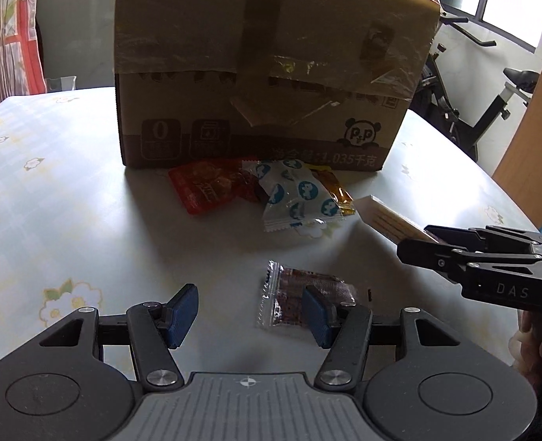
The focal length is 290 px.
Which one is less deep in the scene, the cardboard box near (266, 73) or the spot at (322, 314)? Use a full sentence.
Answer: From the camera's viewpoint, the closer of the cardboard box near (266, 73) and the spot at (322, 314) is the spot at (322, 314).
Quick one: depth of the spot at (325, 245)? Use a full sentence.
Answer: Seen from the camera, the spot at (325, 245) lies at a depth of 23.6 cm.
how far away is the spot at (25, 193) from the camera in this shot
Use a full sentence.
Answer: From where the picture was taken, the spot at (25, 193) is about 20.6 cm away.
How far is the spot at (180, 209) from where the picture was taken? Use a full sentence.
Answer: The depth of the spot at (180, 209) is 23.2 cm.
